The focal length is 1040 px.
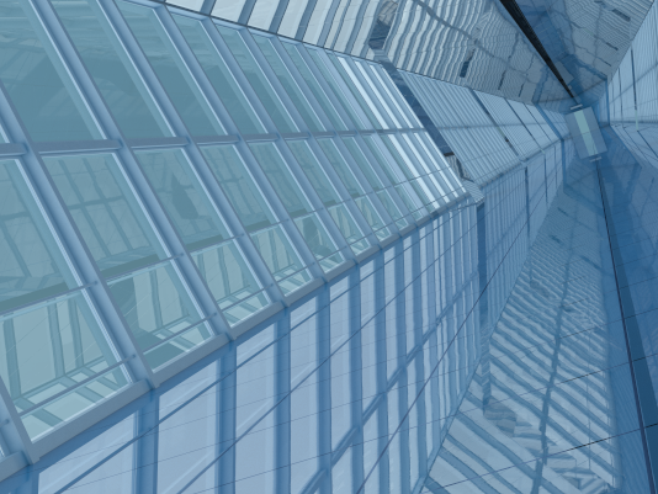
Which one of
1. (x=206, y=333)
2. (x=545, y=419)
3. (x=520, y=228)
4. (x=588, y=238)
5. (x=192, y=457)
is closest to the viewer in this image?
(x=545, y=419)

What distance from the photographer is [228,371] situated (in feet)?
29.8

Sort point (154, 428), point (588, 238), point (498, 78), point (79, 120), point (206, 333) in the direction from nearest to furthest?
point (154, 428) < point (588, 238) < point (206, 333) < point (79, 120) < point (498, 78)

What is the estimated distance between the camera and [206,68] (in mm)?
33542

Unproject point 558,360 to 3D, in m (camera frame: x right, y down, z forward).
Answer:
(1.03, 0.47, 5.14)

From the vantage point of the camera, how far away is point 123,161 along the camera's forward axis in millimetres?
11755

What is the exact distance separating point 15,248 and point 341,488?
3439 cm

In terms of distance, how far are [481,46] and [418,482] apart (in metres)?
27.2

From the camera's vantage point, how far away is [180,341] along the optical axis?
3215cm

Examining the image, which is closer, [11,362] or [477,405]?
[477,405]

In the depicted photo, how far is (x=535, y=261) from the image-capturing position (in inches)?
366

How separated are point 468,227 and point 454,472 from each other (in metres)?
13.2

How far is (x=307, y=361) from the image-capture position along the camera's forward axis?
317 inches

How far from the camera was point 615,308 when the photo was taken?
5.90m

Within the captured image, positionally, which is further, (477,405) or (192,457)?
(192,457)

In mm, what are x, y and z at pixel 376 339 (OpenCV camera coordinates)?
(332, 589, 7948)

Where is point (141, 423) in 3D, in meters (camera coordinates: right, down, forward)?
(-1.24, 1.07, 7.88)

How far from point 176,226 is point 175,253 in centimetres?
2000

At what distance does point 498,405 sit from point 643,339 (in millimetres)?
754

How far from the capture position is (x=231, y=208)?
1360 cm

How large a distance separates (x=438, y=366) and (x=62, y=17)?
110 ft

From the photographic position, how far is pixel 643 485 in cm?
319

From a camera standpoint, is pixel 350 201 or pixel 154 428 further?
pixel 350 201
